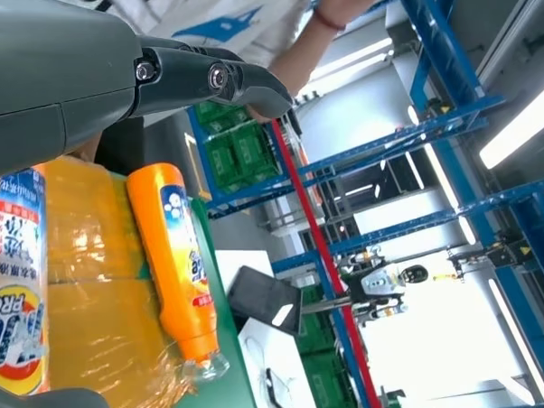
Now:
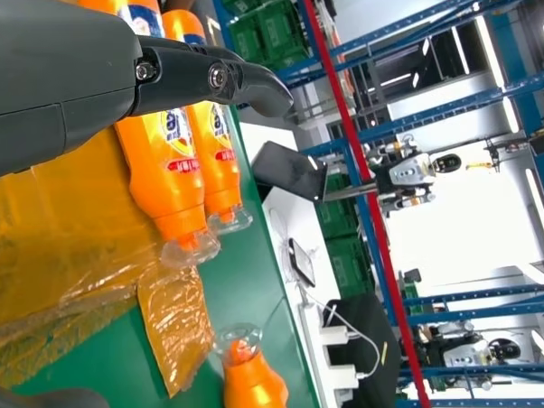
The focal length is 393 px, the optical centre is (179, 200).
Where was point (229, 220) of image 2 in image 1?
[205, 367]
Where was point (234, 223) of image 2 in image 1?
[210, 370]
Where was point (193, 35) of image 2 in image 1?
[173, 186]
